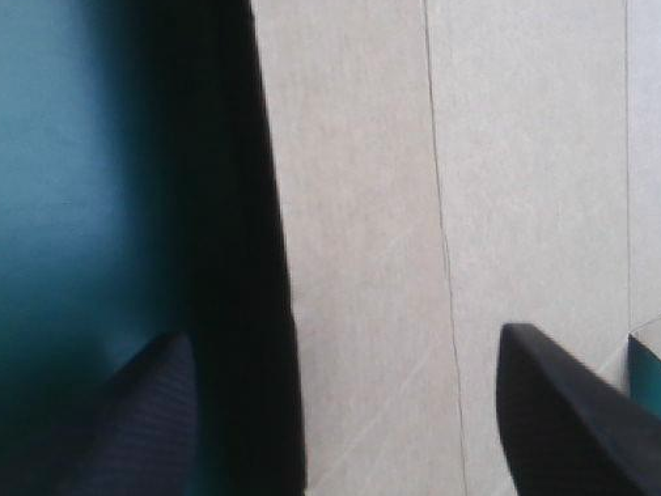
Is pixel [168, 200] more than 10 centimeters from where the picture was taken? Yes
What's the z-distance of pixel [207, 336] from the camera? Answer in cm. 15.1 centimeters
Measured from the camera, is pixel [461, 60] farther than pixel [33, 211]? Yes
